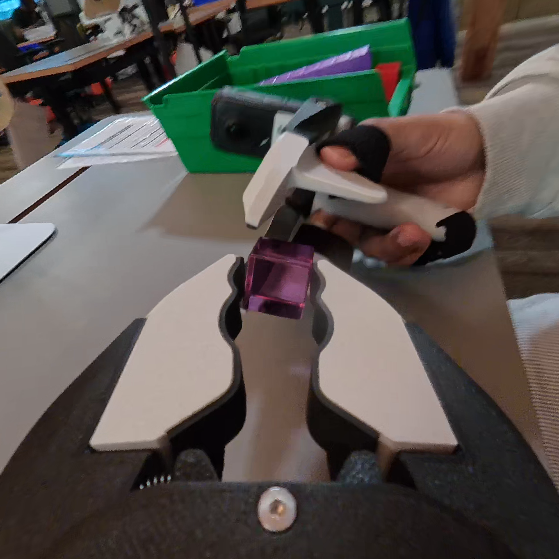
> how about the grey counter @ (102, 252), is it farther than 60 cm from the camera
No
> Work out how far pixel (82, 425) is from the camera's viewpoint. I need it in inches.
2.6 in
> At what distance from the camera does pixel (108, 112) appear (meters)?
3.923 m
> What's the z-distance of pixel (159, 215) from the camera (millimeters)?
402 mm
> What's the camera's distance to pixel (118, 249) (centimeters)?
36.3 cm
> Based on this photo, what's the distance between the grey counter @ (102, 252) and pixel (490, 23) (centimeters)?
290.4 cm
